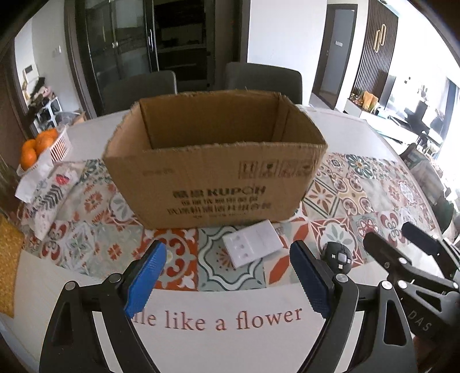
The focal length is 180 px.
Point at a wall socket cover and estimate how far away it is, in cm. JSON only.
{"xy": [253, 247], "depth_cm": 23.3}
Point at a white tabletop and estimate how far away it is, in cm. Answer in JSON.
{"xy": [201, 344], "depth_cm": 16.2}
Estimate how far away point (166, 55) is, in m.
2.28
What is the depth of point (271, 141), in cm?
31.5
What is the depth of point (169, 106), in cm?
24.1
